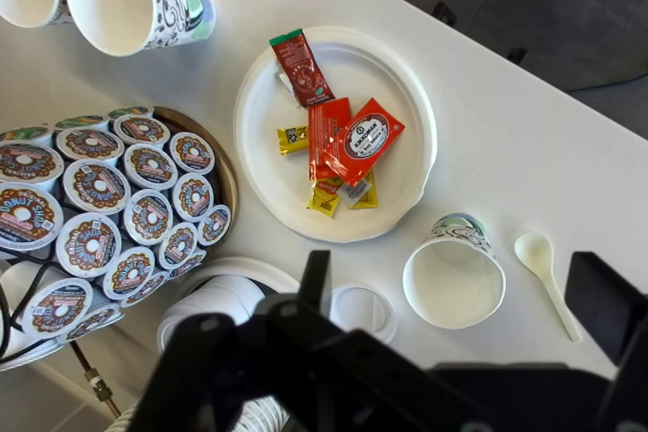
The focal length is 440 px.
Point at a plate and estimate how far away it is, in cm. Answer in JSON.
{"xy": [365, 71], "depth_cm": 44.7}
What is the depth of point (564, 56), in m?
1.161
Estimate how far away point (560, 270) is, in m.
0.466
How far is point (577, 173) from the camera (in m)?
0.429
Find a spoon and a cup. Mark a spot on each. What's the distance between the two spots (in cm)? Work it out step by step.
Spoon: at (531, 245), depth ≈ 46.0 cm
Cup: at (125, 26), depth ≈ 39.6 cm
Offset in the image plane ≈ 43.8 cm
Depth offset = 46.0 - 39.6 = 6.4 cm
Distance = √(offset in the image plane² + depth offset²) = √(43.8² + 6.4²) = 44.3 cm
